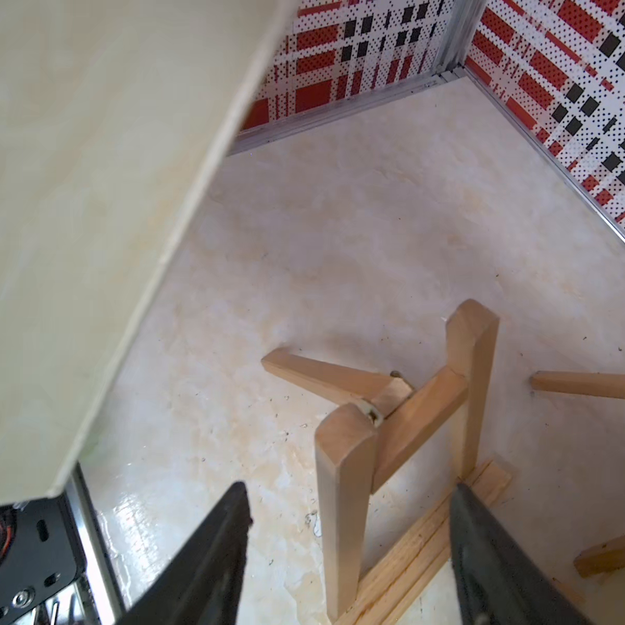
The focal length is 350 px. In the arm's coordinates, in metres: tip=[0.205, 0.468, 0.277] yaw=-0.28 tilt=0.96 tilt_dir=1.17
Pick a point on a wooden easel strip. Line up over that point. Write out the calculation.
Wooden easel strip: pixel (397, 580)
Spot straight below the gripper: (324, 506)
Gap right in the picture: about 0.080 m
Gap up in the picture: about -0.047 m
Picture right, in the arm's axes = (cos(yaw), sin(yaw)) = (cos(-0.28), sin(-0.28)) = (0.961, -0.276)
Picture up, in the arm's axes = (-sin(yaw), cos(yaw)) = (0.276, 0.961)
Move = gap right * picture right + gap up * picture up = 0.080 * (0.961, -0.276) + (-0.047) * (0.276, 0.961) = (0.064, -0.067) m
New position = tip + move = (0.205, 0.468) + (0.064, -0.067) = (0.269, 0.401) m
Length of the move = sqrt(0.064^2 + (-0.067)^2) = 0.093 m
Already lined up (within 0.02 m)? 0.093 >= 0.02, so no
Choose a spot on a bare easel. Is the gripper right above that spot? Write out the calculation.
Bare easel: pixel (386, 417)
Spot straight below the gripper: (324, 506)
Gap right in the picture: about 0.027 m
Gap up in the picture: about 0.033 m
Picture right, in the arm's axes = (cos(yaw), sin(yaw)) = (cos(-0.28), sin(-0.28)) = (0.961, -0.276)
Picture up, in the arm's axes = (-sin(yaw), cos(yaw)) = (0.276, 0.961)
Move = gap right * picture right + gap up * picture up = 0.027 * (0.961, -0.276) + 0.033 * (0.276, 0.961) = (0.035, 0.024) m
New position = tip + move = (0.205, 0.468) + (0.035, 0.024) = (0.240, 0.492) m
Length of the move = sqrt(0.035^2 + 0.024^2) = 0.042 m
Lined up (within 0.02 m)? 0.042 >= 0.02, so no
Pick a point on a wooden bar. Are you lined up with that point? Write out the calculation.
Wooden bar: pixel (605, 385)
Spot straight below the gripper: (324, 506)
Gap right in the picture: about 0.279 m
Gap up in the picture: about 0.097 m
Picture right, in the arm's axes = (cos(yaw), sin(yaw)) = (cos(-0.28), sin(-0.28)) = (0.961, -0.276)
Picture up, in the arm's axes = (-sin(yaw), cos(yaw)) = (0.276, 0.961)
Move = gap right * picture right + gap up * picture up = 0.279 * (0.961, -0.276) + 0.097 * (0.276, 0.961) = (0.295, 0.016) m
New position = tip + move = (0.205, 0.468) + (0.295, 0.016) = (0.500, 0.484) m
Length of the move = sqrt(0.295^2 + 0.016^2) = 0.295 m
Lined up (within 0.02 m)? 0.295 >= 0.02, so no
